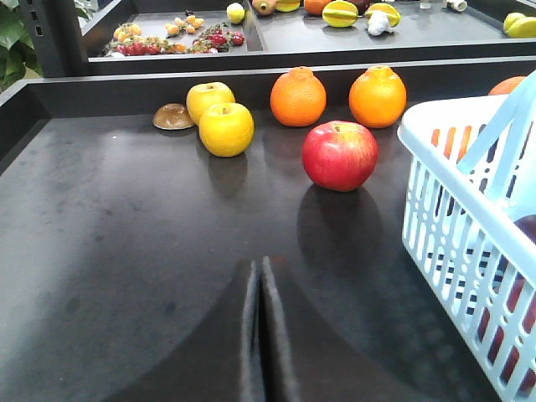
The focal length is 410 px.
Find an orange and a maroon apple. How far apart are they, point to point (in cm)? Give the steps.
Orange: at (298, 92), depth ≈ 65.6 cm
Maroon apple: at (339, 151), depth ≈ 48.8 cm
Gap across the image ≈ 11.0 cm
Depth gap = 65.6 − 48.8 = 16.8 cm
Total distance = √(gap across the image² + depth gap²) = √(11.0² + 16.8²) = 20.1 cm
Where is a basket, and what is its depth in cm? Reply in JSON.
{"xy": [449, 251], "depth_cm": 34.0}
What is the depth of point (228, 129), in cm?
58.7
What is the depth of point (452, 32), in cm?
123.1
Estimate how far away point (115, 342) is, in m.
0.362
